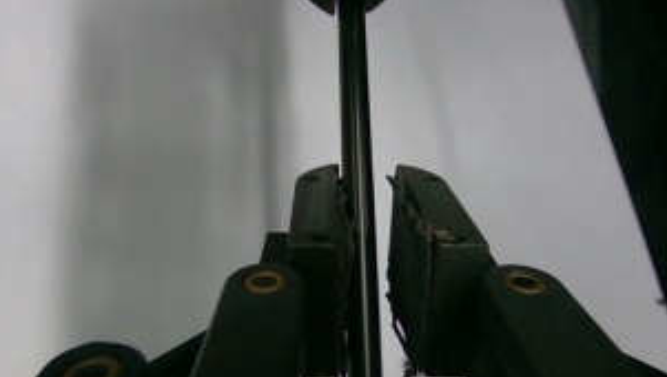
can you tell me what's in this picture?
a dark gripper with worn pads is open around a thin, shiny dark rod, with a plain whitish surface behind it.

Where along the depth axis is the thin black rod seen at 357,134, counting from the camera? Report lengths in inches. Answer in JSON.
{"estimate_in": 3.7}

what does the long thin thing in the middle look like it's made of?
shiny dark metal, probably

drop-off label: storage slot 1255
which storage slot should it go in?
it should go in storage slot 1255.

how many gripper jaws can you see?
there are two gripper jaws.

